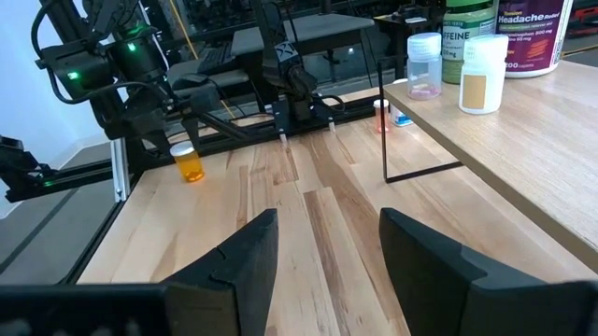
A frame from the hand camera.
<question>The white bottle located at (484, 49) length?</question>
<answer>0.065 m</answer>
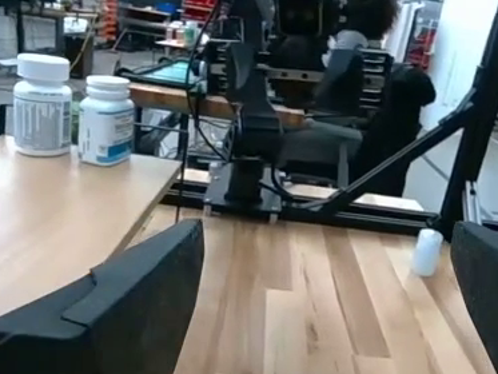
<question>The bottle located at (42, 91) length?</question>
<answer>0.089 m</answer>
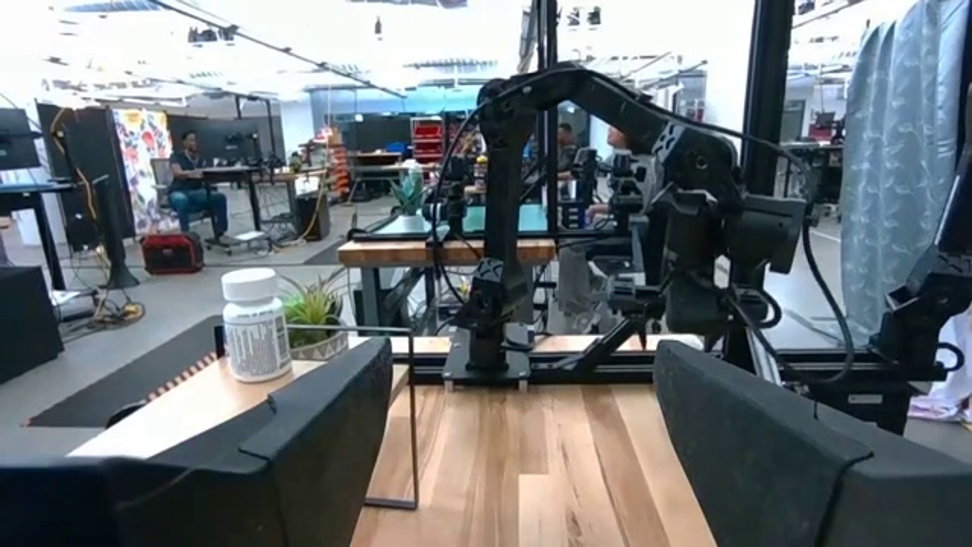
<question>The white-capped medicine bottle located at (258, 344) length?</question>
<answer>0.099 m</answer>
